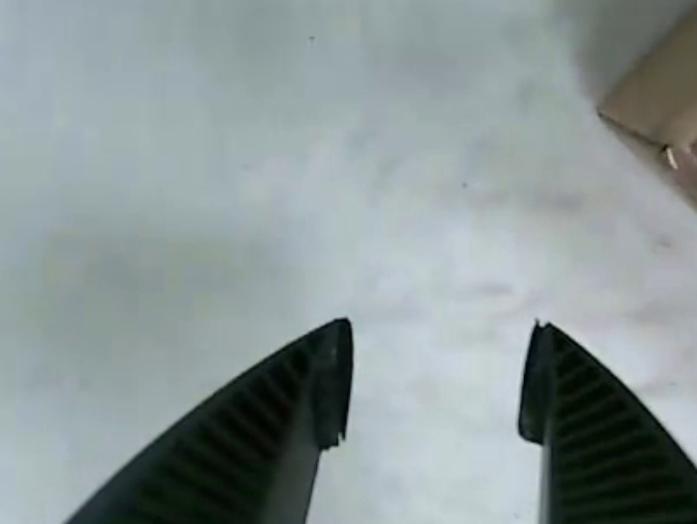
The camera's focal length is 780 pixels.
distance from camera to the spot at (x=51, y=82)? The distance between the lens and the spot at (x=51, y=82) is 0.178 m.
Please give distance of the spot at (x=307, y=248) from the spot at (x=207, y=134). The 3D distance between the spot at (x=307, y=248) and the spot at (x=207, y=134) comes to 0.034 m.
How much distance separates the camera from the spot at (x=418, y=7)? The image puts the spot at (x=418, y=7) at a depth of 0.167 m.
The spot at (x=200, y=169) — depth? Along the camera's viewing axis, the spot at (x=200, y=169) is 0.181 m out.
I'd like the distance from the camera to the spot at (x=307, y=248). Relative to the camera, the spot at (x=307, y=248) sits at a depth of 0.184 m.
